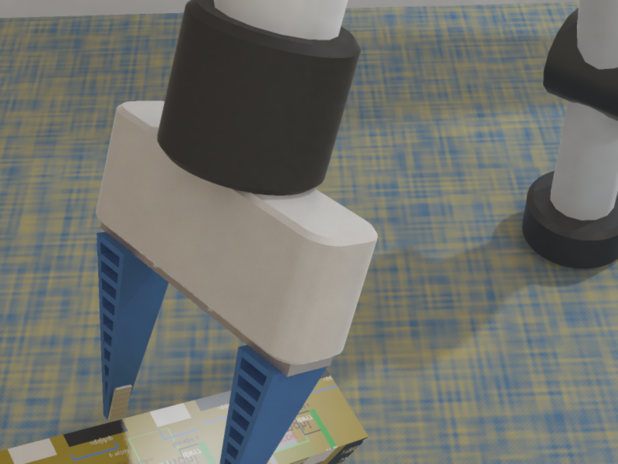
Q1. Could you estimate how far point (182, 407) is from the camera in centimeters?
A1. around 44.1 centimetres

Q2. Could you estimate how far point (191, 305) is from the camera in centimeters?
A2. around 75.2 centimetres

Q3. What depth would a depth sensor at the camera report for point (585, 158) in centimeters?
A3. around 72.4 centimetres

